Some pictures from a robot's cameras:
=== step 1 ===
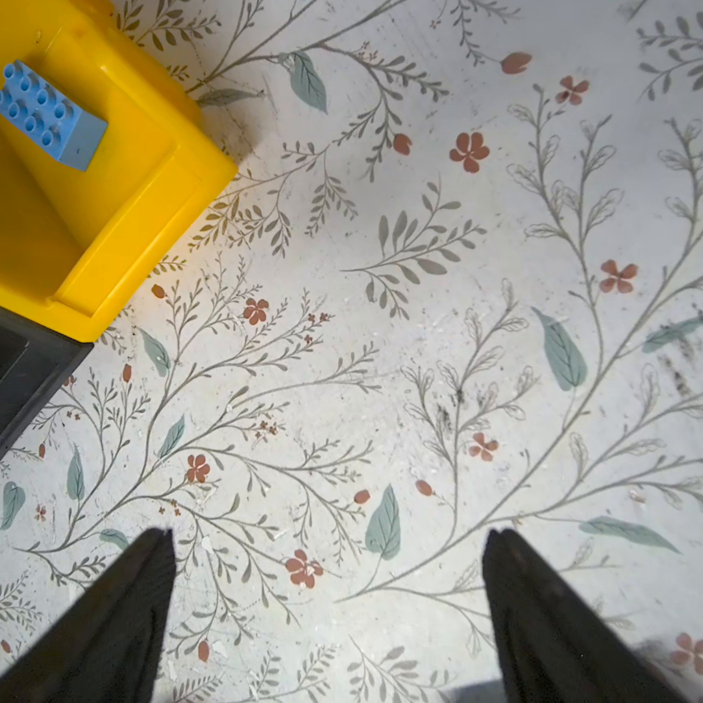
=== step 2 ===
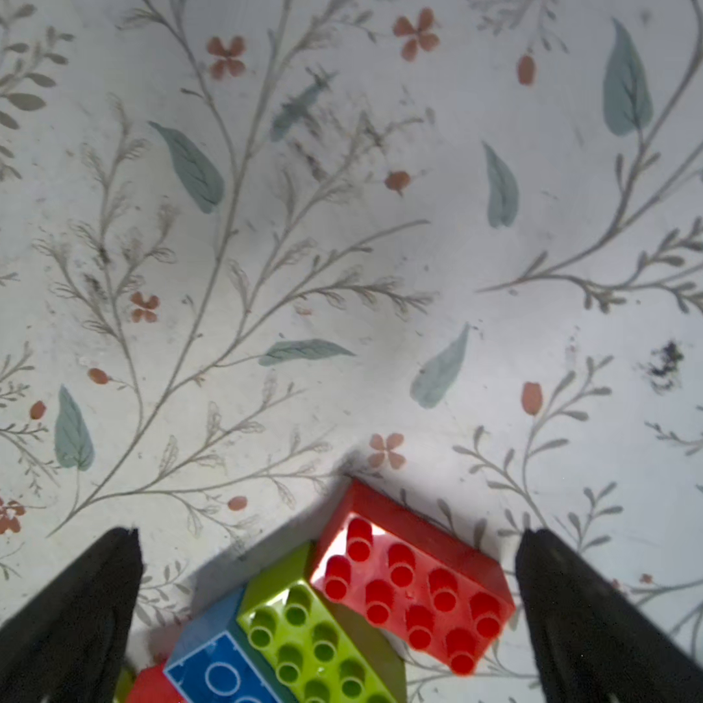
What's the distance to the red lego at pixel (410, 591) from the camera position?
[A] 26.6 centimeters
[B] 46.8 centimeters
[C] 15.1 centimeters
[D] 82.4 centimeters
[C] 15.1 centimeters
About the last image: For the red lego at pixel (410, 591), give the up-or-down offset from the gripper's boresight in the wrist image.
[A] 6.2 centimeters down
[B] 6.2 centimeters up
[A] 6.2 centimeters down
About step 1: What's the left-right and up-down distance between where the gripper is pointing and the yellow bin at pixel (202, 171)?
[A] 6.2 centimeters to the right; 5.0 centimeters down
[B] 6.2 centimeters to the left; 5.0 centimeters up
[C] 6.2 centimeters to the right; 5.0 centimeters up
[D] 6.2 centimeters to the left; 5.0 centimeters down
[B] 6.2 centimeters to the left; 5.0 centimeters up
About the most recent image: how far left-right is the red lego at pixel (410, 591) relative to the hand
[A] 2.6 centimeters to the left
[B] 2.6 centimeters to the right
[B] 2.6 centimeters to the right
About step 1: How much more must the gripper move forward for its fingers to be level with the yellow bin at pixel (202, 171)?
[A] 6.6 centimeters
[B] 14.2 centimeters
[B] 14.2 centimeters
